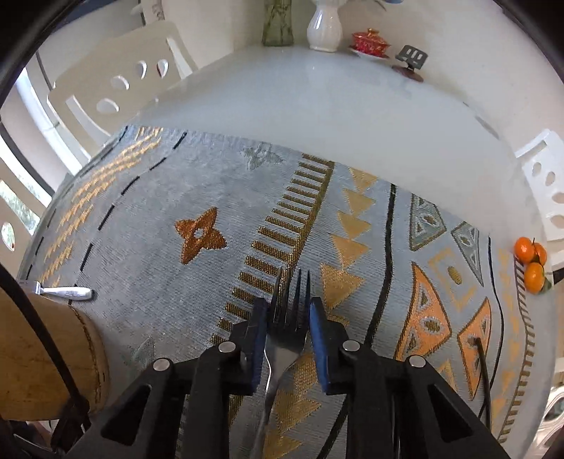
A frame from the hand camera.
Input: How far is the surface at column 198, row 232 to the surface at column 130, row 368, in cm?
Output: About 10.7 centimetres.
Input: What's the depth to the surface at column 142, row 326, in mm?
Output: About 114 millimetres.
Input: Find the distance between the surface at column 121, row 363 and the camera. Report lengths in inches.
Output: About 4.0 inches.
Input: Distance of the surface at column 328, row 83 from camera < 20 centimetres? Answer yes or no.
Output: No.
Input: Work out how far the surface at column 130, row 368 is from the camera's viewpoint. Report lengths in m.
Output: About 0.102 metres.
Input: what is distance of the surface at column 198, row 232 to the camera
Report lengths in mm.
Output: About 141 millimetres.
